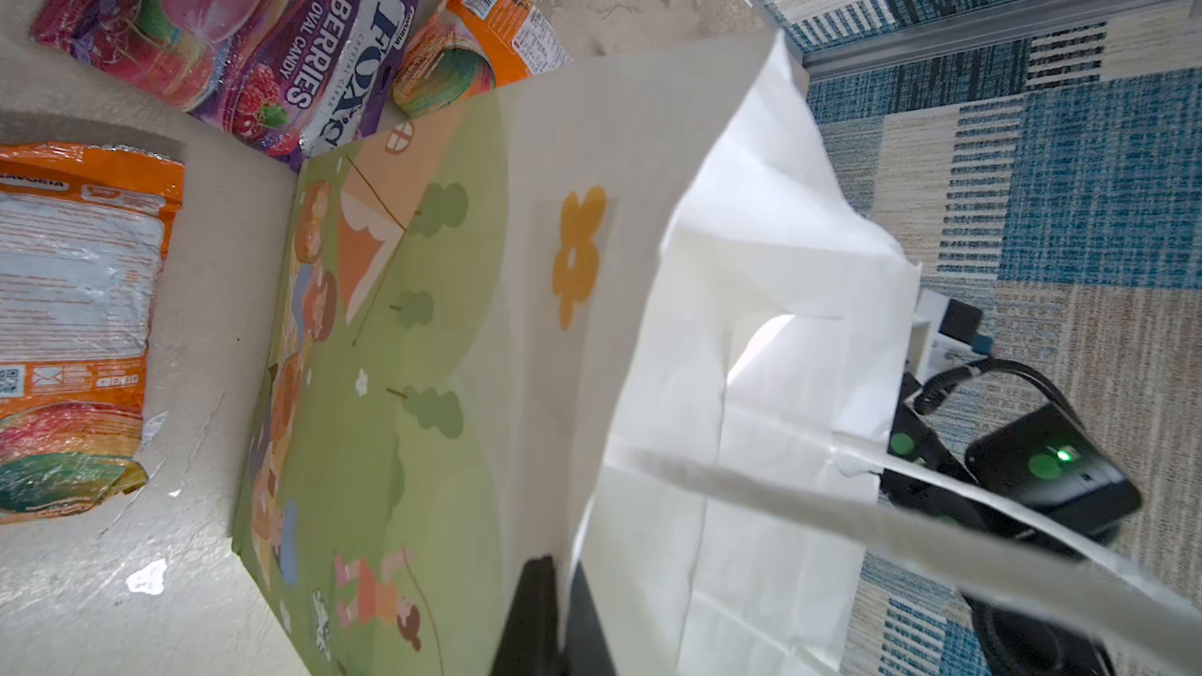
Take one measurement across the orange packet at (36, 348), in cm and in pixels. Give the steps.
Physical size ≈ 14.5 cm
Endpoints: (36, 144), (36, 517)
Apparent size = 517 - 144 = 373 px
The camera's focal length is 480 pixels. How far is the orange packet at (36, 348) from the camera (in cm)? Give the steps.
Depth = focal length × physical size / apparent size = 480 × 14.5 / 373 = 18.7 cm
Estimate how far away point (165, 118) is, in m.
0.237
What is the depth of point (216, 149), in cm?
25.2
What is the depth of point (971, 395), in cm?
60.0
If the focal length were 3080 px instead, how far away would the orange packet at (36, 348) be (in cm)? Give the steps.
Depth = focal length × physical size / apparent size = 3080 × 14.5 / 373 = 119.7 cm
